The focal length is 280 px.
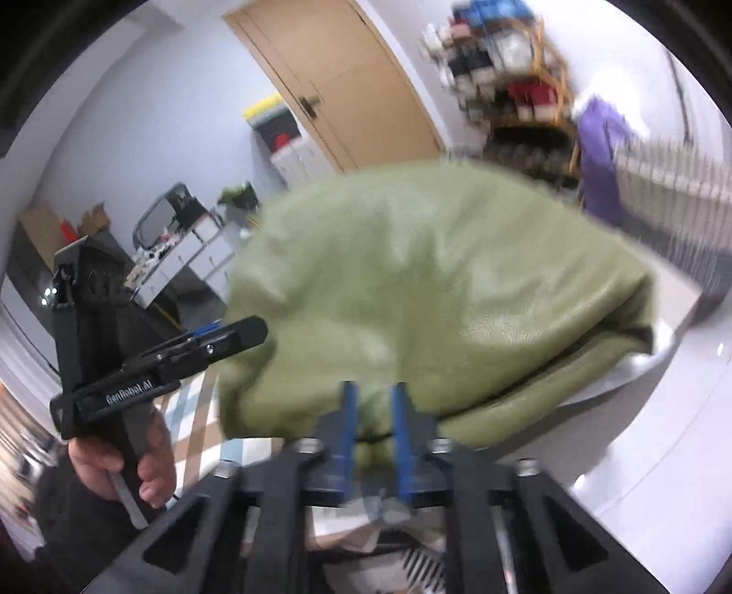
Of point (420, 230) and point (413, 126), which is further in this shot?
point (413, 126)

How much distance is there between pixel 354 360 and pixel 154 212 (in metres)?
2.292

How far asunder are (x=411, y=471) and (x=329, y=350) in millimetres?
105

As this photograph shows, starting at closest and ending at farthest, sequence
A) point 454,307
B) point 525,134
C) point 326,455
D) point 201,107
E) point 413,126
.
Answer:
point 326,455
point 454,307
point 525,134
point 201,107
point 413,126

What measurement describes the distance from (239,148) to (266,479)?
2.142 metres

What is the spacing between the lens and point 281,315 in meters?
0.186

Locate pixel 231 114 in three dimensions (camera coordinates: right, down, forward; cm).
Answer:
(-99.3, -139.2, 140.7)

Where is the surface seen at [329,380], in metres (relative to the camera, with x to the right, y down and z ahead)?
(-0.026, 0.037, 0.156)

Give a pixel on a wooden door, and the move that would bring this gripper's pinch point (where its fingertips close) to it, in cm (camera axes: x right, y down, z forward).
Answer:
[357, 82], offset (-12.6, -172.4, 140.7)

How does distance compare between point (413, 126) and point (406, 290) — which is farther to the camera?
point (413, 126)

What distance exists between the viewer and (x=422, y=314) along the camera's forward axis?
0.153 meters

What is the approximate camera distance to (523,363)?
11.5 centimetres

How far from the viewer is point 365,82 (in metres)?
1.553

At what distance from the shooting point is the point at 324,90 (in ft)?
4.965

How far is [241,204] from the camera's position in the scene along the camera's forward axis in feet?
5.427

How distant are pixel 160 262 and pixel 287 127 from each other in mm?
1175

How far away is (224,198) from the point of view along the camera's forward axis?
5.223ft

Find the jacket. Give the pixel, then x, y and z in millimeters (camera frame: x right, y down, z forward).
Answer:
(435, 283), at (34, -17, 154)

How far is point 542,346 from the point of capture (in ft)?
0.363
